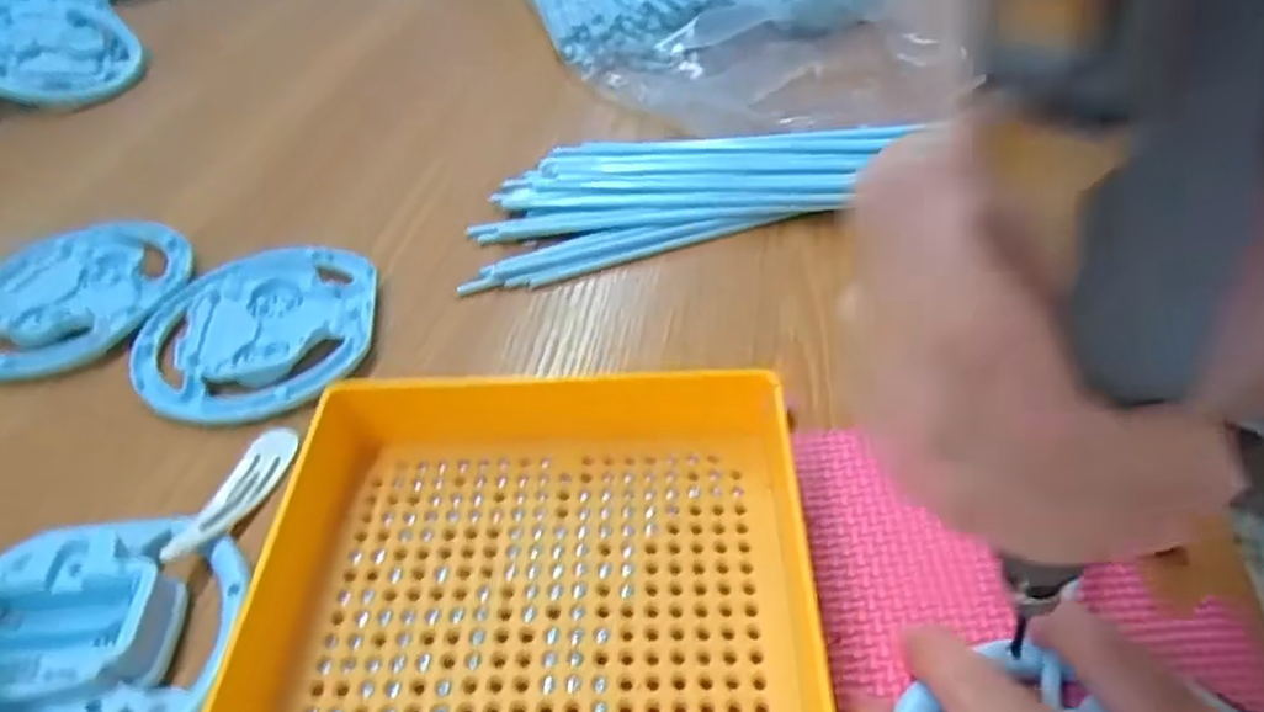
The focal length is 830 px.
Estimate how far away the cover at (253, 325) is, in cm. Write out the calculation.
Edge pixels: (129, 379), (377, 296)
True size: about 11.3 cm
Size in pixels = sqrt((377 - 129)^2 + (379 - 296)^2) = 262 px
Depth = focal length * true size / size in pixels = 830 * 11.3 / 262 = 35.8 cm
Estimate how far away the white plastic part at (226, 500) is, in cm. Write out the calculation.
Edge pixels: (285, 427), (167, 564)
True size: about 6.4 cm
Size in pixels = sqrt((285 - 167)^2 + (564 - 427)^2) = 181 px
Depth = focal length * true size / size in pixels = 830 * 6.4 / 181 = 29.3 cm
